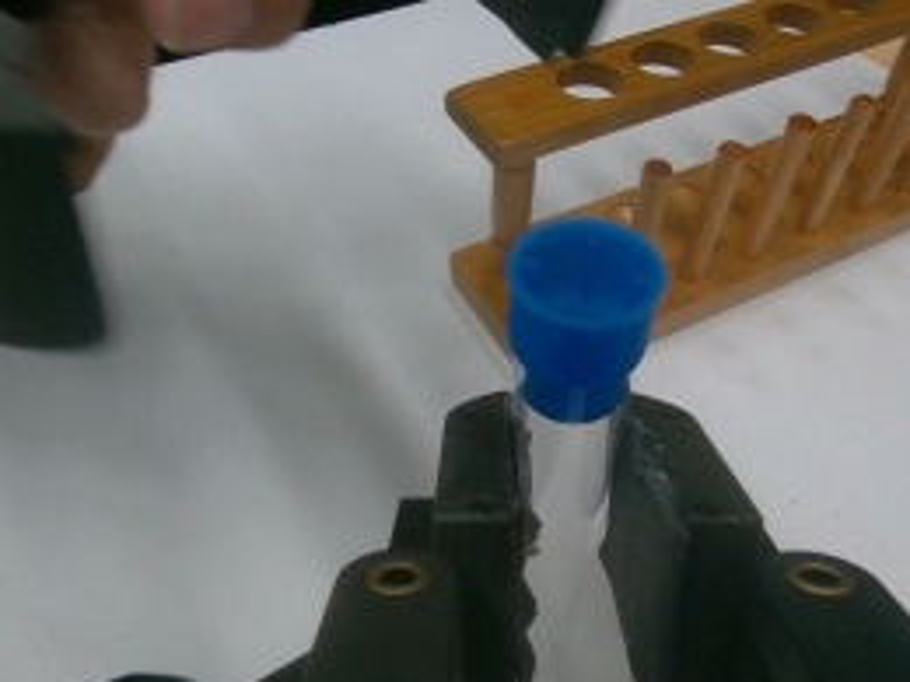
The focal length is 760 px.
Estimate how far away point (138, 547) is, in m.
0.24
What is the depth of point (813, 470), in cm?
26.0
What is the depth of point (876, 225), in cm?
31.5
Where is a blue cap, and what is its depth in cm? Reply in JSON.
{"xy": [586, 267], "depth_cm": 6.7}
